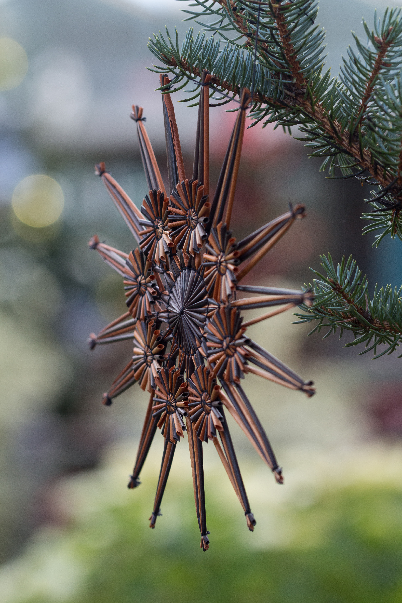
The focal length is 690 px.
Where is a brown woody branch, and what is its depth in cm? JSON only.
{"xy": [373, 76], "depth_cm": 30.1}
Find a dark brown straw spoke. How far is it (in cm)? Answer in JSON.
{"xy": [230, 167], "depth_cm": 32.4}
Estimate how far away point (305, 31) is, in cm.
30.7
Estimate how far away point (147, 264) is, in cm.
36.3
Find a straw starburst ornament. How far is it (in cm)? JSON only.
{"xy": [193, 305], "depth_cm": 33.6}
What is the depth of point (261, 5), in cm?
31.1
